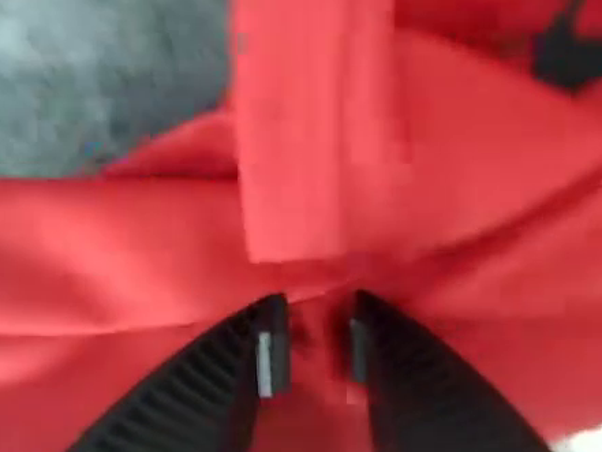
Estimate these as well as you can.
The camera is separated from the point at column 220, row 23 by 12.9 cm.
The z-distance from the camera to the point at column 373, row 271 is 15.2 cm.
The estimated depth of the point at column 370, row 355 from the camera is 11.8 cm.
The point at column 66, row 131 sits 14.1 cm from the camera.
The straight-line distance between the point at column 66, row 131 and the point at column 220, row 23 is 4.3 cm.
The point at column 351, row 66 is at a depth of 12.3 cm.
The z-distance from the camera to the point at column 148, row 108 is 13.9 cm.
